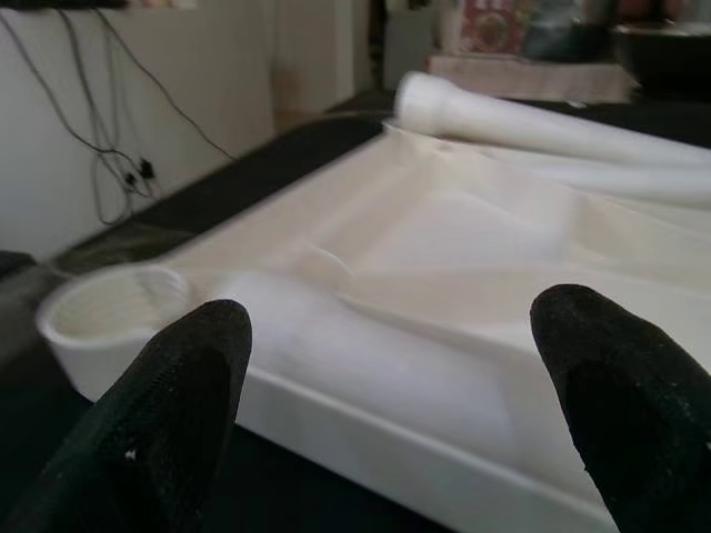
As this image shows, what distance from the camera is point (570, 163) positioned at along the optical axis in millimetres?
351

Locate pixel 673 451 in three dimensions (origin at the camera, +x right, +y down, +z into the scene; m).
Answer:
(0.043, 0.025, 0.062)

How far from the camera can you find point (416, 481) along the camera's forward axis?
5.87 inches

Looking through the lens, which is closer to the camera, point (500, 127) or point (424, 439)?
point (424, 439)

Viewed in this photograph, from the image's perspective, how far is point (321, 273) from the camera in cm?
25.0

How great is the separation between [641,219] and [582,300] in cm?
23.7

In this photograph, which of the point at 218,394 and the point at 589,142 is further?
the point at 589,142

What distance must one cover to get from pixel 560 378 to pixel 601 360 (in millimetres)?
15

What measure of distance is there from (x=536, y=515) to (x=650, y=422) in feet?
0.279

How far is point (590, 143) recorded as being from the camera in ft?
1.187

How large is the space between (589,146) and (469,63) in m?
0.951

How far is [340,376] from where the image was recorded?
16.0 centimetres

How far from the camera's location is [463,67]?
120.4 cm

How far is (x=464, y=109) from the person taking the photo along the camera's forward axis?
395 mm

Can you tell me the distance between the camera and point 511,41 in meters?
1.159

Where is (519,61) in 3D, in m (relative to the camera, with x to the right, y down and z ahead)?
(0.424, -0.524, 1.160)

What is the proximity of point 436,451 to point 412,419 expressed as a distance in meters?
0.012

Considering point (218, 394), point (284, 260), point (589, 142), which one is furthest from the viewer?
point (589, 142)

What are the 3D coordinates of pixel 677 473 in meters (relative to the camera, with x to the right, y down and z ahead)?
(0.043, 0.028, 0.061)

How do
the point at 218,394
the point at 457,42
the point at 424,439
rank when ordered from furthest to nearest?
the point at 457,42 → the point at 424,439 → the point at 218,394

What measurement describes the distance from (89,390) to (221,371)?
0.140 meters

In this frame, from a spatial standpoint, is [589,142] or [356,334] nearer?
[356,334]

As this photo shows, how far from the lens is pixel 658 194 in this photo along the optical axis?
0.320 metres
